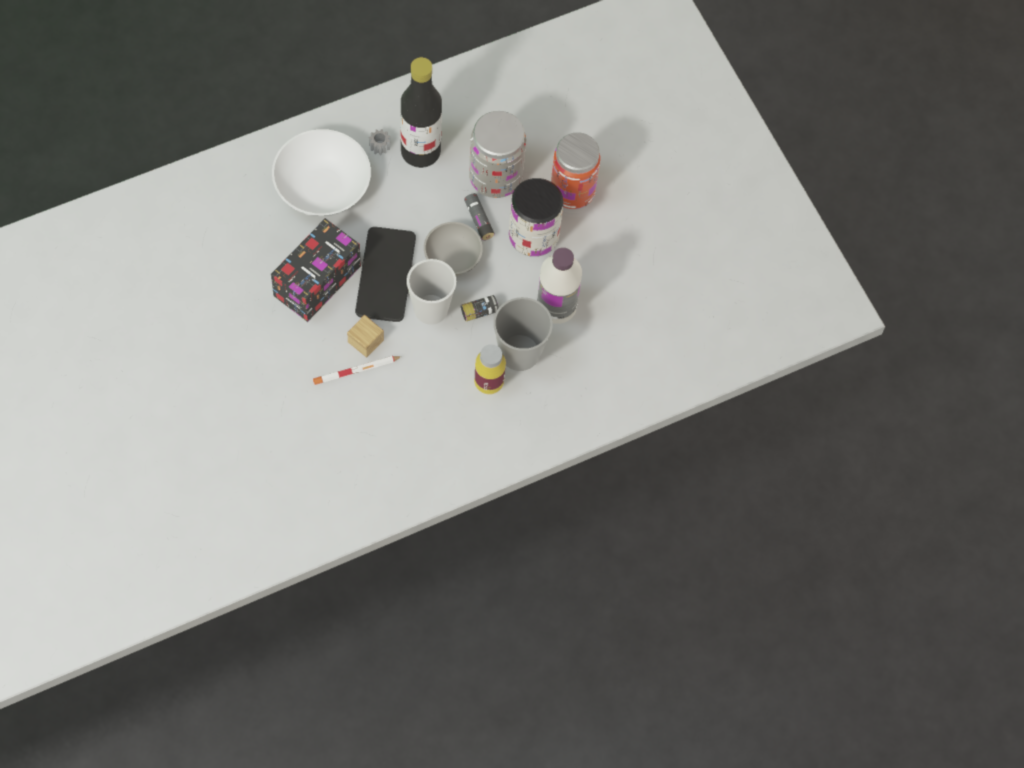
The cup @ <431, 290> has a depth from the camera of eleven feet.
Seen from the camera, the battery @ <479, 308> lies at a depth of ten feet.
Looking through the camera, the can @ <535, 217> is about ten feet away.
The jar @ <497, 154> appears at a camera distance of ten feet.
With the spot at pixel <92, 442> set to zero depth, the spot at pixel <293, 110> sits at four feet.
Comparing the spot at pixel <350, 420> with the spot at pixel <198, 112>, the nearer to the camera is the spot at pixel <350, 420>.
The distance from the camera to the spot at pixel <490, 235> is eleven feet.
